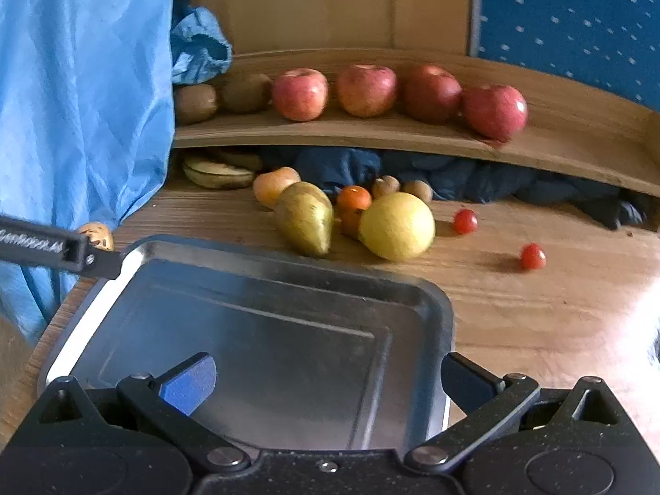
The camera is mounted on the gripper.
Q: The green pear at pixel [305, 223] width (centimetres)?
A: 5.2 centimetres
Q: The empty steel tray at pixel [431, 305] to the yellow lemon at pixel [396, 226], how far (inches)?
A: 2.6 inches
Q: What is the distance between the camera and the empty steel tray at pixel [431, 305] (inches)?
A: 9.6 inches
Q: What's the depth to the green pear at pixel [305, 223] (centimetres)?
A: 28.0 centimetres
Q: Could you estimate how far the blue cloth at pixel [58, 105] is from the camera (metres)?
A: 0.232 metres
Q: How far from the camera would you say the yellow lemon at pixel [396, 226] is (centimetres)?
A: 25.9 centimetres
